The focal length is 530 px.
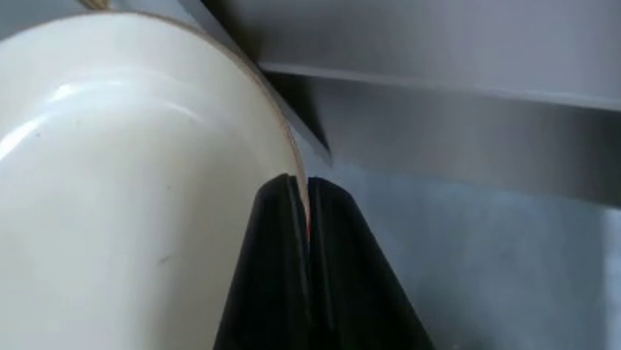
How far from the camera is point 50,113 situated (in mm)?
181

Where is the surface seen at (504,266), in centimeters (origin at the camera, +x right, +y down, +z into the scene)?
(27.7, 13.4, 78.0)

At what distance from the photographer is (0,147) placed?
0.592 feet

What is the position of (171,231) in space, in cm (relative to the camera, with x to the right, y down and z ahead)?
(-4.5, 1.8, 16.7)

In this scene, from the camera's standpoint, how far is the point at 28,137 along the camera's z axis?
0.182 metres

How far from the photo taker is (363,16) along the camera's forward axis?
20.85 inches

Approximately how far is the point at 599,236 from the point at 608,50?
0.367m

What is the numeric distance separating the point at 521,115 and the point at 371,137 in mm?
194

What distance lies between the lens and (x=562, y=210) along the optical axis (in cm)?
74.2

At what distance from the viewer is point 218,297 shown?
0.510ft

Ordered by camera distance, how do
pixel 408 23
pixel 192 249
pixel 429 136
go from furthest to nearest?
pixel 429 136 > pixel 408 23 > pixel 192 249

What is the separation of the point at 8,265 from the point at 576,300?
745 millimetres

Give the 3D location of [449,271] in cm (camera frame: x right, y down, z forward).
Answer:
(20.7, 14.7, 80.8)

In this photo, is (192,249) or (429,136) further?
(429,136)

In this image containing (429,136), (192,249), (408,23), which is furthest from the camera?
(429,136)

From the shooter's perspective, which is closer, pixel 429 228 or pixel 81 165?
pixel 81 165

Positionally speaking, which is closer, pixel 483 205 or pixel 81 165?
pixel 81 165

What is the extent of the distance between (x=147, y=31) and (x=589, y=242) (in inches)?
28.66

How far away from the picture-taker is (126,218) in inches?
6.76

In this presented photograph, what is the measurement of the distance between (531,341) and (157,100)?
0.724 metres

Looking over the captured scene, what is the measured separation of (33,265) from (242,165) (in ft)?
0.270

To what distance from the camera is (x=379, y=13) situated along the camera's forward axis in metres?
0.525

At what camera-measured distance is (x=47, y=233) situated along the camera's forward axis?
0.174 m
